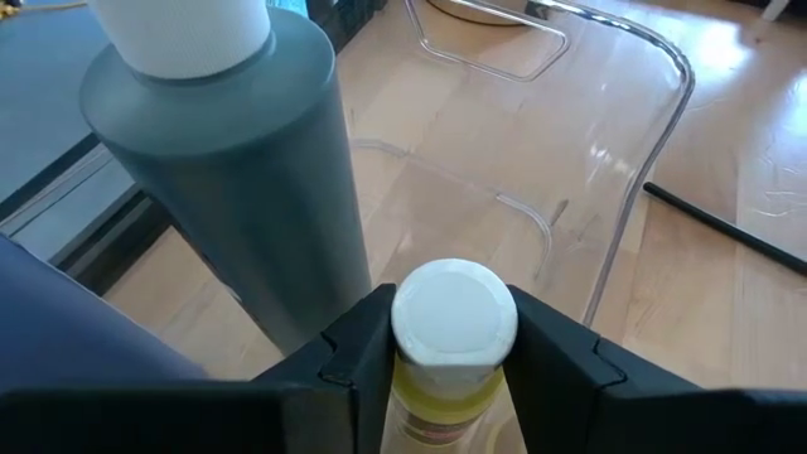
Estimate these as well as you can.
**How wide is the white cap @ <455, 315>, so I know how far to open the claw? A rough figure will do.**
1 in.

